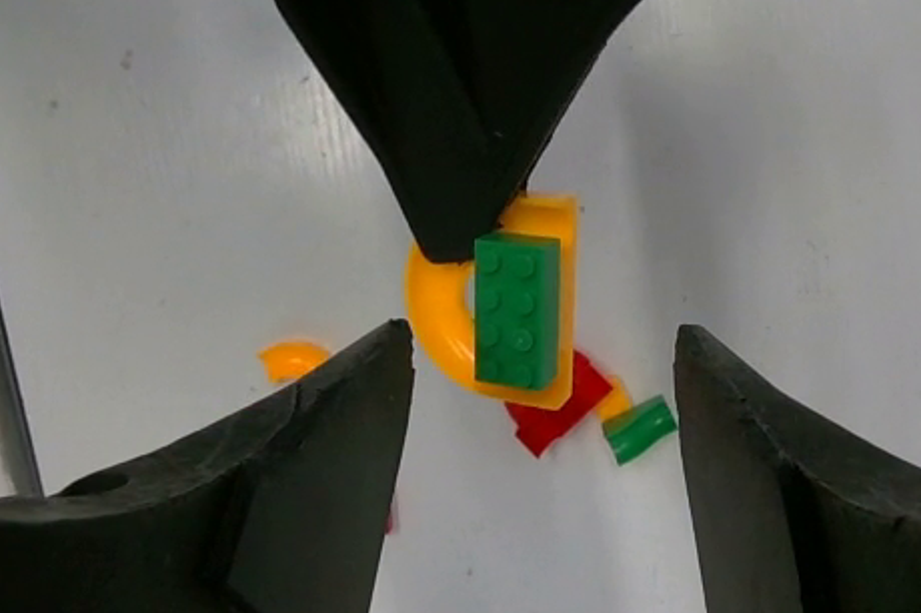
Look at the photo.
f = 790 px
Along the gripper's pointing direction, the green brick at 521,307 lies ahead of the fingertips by 14 millimeters.
